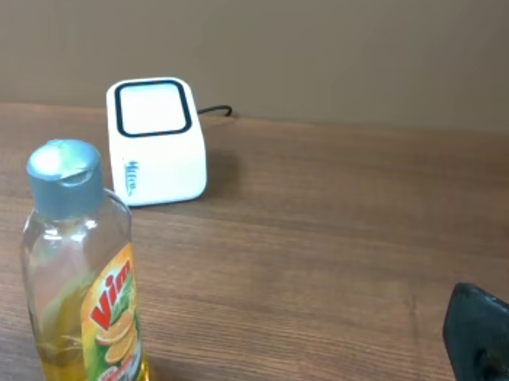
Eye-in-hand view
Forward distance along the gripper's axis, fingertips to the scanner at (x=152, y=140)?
32.8cm
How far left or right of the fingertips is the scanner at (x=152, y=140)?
6.3cm to the left
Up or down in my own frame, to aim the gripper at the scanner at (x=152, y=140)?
down
